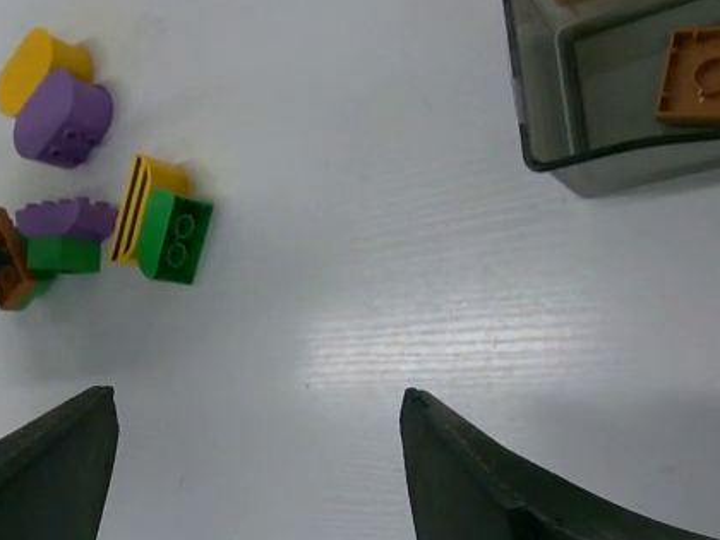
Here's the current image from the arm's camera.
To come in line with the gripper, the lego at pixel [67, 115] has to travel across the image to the right.
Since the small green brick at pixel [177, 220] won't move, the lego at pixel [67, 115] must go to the right in the image to meet it.
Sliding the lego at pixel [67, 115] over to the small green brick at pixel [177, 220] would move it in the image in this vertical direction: down.
